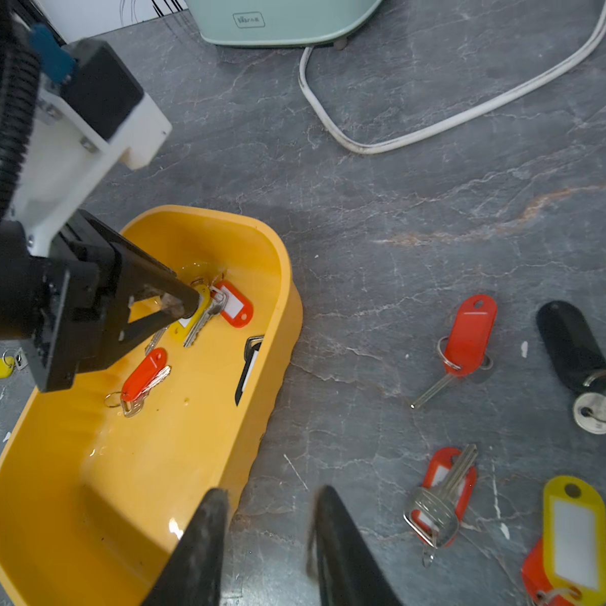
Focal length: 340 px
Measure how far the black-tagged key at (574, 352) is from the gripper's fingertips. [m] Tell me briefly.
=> Close to 0.185 m.
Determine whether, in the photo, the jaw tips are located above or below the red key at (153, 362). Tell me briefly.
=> The jaw tips appear below the red key at (153, 362) in the photo.
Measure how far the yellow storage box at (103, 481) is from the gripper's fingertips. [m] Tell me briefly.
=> Close to 0.234 m.
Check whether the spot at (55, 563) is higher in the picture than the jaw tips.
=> No.
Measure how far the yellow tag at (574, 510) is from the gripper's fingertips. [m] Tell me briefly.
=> Close to 0.161 m.
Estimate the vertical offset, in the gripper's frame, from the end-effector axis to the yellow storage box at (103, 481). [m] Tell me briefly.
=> Move 0.151 m down.
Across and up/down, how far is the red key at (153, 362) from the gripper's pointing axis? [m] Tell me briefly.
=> You'd move 0.101 m left and 0.085 m down.
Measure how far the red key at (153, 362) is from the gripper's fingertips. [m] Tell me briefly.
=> Close to 0.217 m.
